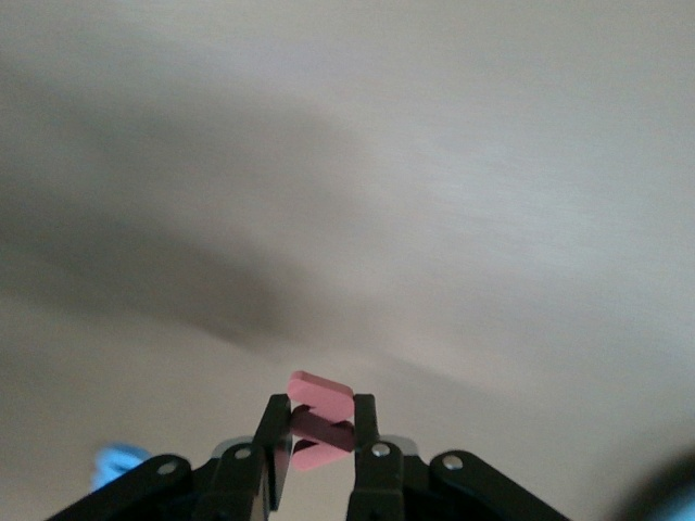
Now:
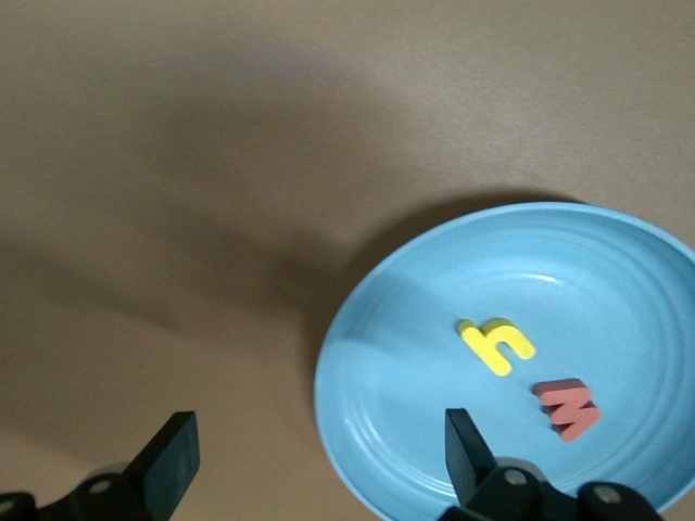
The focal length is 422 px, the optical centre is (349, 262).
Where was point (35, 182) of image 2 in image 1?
[404, 439]
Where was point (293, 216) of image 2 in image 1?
[612, 456]
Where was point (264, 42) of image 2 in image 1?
[614, 341]
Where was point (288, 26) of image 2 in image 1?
[634, 330]
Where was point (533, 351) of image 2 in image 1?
out of view
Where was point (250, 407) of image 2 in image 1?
out of view
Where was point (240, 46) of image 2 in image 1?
[595, 343]
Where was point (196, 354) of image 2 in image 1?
out of view
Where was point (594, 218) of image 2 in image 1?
out of view
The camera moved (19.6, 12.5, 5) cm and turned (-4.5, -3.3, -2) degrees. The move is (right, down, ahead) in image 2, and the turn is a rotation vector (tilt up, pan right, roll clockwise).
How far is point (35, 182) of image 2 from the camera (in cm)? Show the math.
Match in image 1: (404, 439)
Lens distortion: small
Corrected for the turn = (404, 439) rotated by (4.5, 3.3, 2) degrees = (421, 405)
Shift in x = 421 − 35 = 386 px
Pixels from centre = 421 − 349 = 72 px
Depth = (focal length × move right − pixels from centre × move ahead) / shift = (422 × 19.6 − 72 × 5) / 386 = (8271.2 − 360) / 386 = 7911.2 / 386 = 20.5 cm
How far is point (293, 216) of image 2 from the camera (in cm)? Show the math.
Match in image 1: (612, 456)
Lens distortion: small
Corrected for the turn = (612, 456) rotated by (4.5, 3.3, 2) degrees = (631, 433)
Shift in x = 631 − 293 = 338 px
Pixels from centre = 631 − 349 = 282 px
Depth = (focal length × move right − pixels from centre × move ahead) / shift = (422 × 19.6 − 282 × 5) / 338 = (8271.2 − 1410) / 338 = 6861.2 / 338 = 20.3 cm
